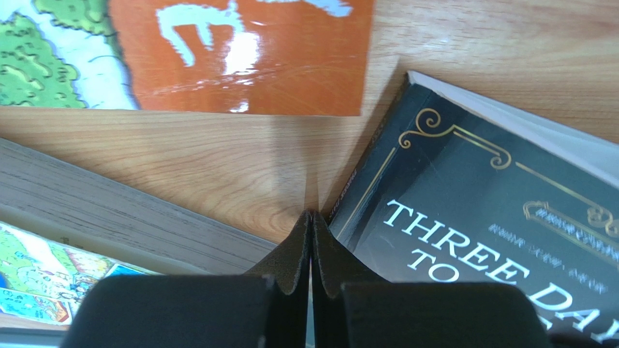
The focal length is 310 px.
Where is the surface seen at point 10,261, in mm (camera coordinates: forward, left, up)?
(141, 138, -38)

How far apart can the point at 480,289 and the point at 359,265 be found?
5.4 centimetres

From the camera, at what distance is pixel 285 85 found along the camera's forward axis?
0.068 metres

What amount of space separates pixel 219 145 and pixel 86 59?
63 millimetres

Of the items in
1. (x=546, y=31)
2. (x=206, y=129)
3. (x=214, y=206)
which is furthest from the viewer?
(x=214, y=206)

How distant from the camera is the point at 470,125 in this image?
0.107 m

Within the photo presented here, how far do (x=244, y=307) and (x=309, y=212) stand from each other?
11.3cm

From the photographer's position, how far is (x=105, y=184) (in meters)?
0.138

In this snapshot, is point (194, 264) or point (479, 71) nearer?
point (479, 71)

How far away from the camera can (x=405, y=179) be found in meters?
0.121

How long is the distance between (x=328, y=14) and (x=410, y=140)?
2.54 inches

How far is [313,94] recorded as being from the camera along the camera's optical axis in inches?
2.72

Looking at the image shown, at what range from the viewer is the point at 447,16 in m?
0.089

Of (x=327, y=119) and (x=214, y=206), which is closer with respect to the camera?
(x=327, y=119)

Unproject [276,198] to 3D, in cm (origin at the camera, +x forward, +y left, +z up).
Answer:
(14.4, 1.7, -1.0)

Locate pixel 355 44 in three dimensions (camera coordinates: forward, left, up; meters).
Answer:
(0.063, -0.008, 0.027)

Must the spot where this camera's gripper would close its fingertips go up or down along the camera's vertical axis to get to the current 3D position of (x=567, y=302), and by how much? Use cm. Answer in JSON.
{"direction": "down", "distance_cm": 3.7}

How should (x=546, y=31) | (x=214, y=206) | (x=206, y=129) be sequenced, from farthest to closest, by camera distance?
1. (x=214, y=206)
2. (x=206, y=129)
3. (x=546, y=31)

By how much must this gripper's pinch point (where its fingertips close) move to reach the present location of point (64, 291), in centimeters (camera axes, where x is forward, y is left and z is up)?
(0.9, 12.6, -4.0)

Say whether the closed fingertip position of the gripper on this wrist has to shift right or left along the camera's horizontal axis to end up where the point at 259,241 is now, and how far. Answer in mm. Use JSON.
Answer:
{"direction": "left", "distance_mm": 27}

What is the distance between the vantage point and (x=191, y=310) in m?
0.031

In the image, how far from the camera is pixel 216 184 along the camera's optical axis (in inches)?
5.53

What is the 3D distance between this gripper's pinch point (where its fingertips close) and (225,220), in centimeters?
4.5

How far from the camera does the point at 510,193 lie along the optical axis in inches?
4.61

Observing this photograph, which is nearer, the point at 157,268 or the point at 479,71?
the point at 479,71

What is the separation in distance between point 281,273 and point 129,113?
3.45 inches
